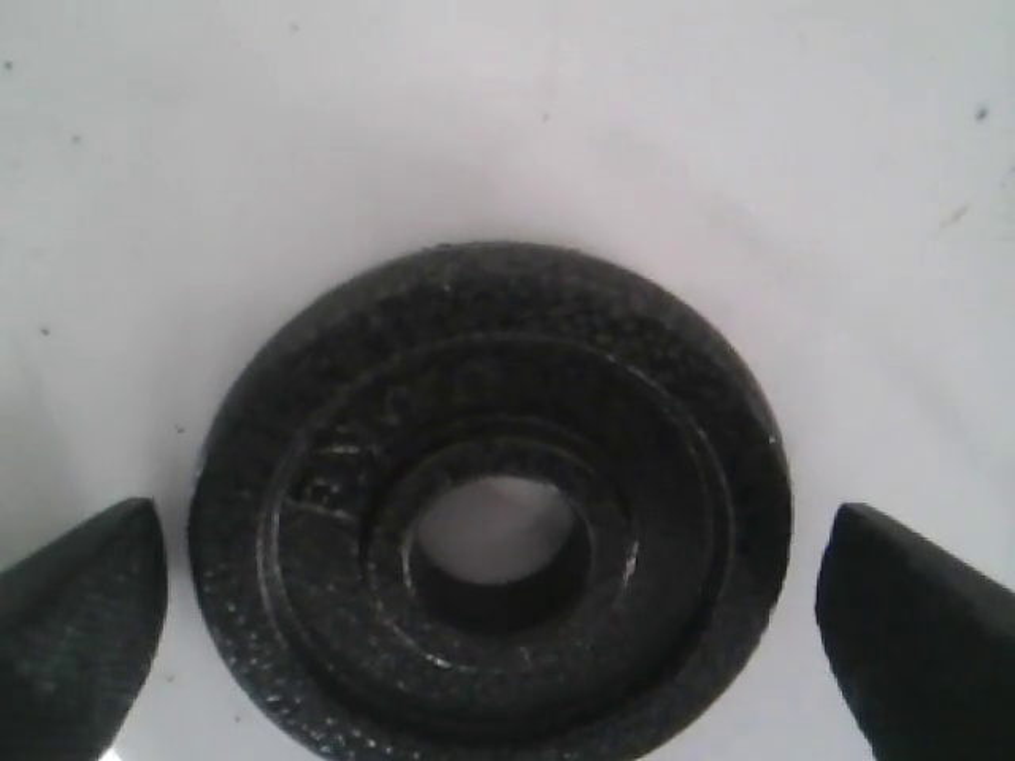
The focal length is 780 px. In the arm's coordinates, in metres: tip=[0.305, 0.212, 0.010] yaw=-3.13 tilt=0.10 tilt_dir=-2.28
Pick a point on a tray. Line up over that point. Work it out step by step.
Tray: at (474, 94)
Going straight down, the gripper lands at: (495, 514)
Offset right in the picture ≈ -0.004 m
Offset up in the picture ≈ 0.068 m
Picture right, in the arm's axes = (cos(yaw), sin(yaw)) = (cos(-3.13), sin(-3.13)) = (-1.000, -0.012)
Picture up, in the arm's axes = (-sin(yaw), cos(yaw)) = (0.012, -1.000)
Move = offset right * picture right + offset up * picture up = -0.004 * (-1.000, -0.012) + 0.068 * (0.012, -1.000) = (0.005, -0.068) m
New position = tip + move = (0.305, 0.212) + (0.005, -0.068) = (0.310, 0.144) m
Distance to move = sqrt(0.005^2 + (-0.068)^2) = 0.068 m
Lined up already (within 0.02 m)? 0.068 >= 0.02, so no
